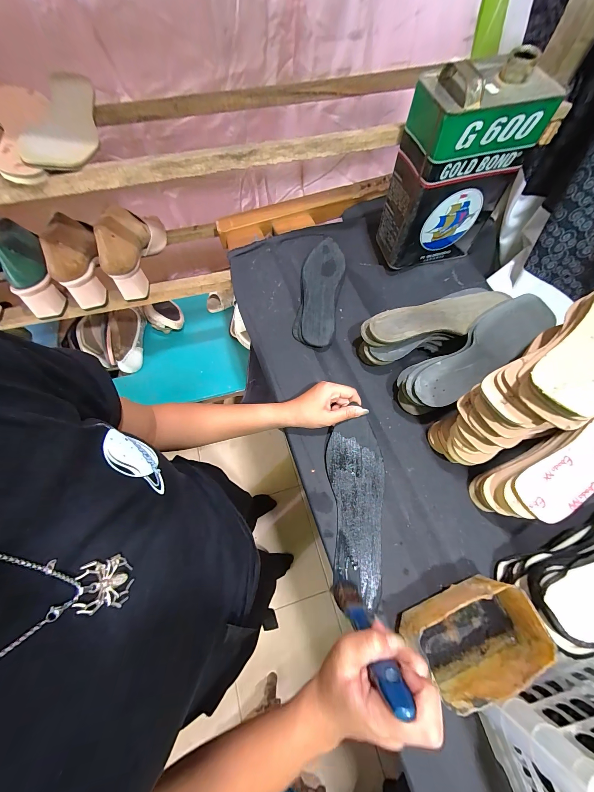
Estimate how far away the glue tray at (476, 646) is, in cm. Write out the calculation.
Opposite edges: (446, 588), (514, 697)
Physical size parallel to the image plane ≈ 13.8 cm
Apparent size = √((514 − 446)² + (697 − 588)²) = 128 px
Focal length ≈ 280 px
Distance = focal length × physical size / apparent size = 280 × 13.8 / 128 = 30.2 cm
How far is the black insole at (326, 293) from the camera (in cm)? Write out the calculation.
Opposite edges: (330, 237), (311, 347)
Physical size parallel to the image plane ≈ 20.7 cm
Apparent size = √((330 − 311)² + (347 − 237)²) = 112 px
Distance = focal length × physical size / apparent size = 280 × 20.7 / 112 = 51.8 cm
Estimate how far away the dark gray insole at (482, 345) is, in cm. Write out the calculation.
Opposite edges: (421, 403), (541, 300)
Physical size parallel to the image plane ≈ 22.6 cm
Apparent size = √((541 − 421)² + (403 − 300)²) = 158 px
Distance = focal length × physical size / apparent size = 280 × 22.6 / 158 = 40.1 cm
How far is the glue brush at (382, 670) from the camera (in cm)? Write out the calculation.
Opposite edges: (340, 578), (408, 722)
Physical size parallel to the image plane ≈ 14.7 cm
Apparent size = √((408 − 340)² + (722 − 578)²) = 159 px
Distance = focal length × physical size / apparent size = 280 × 14.7 / 159 = 25.9 cm
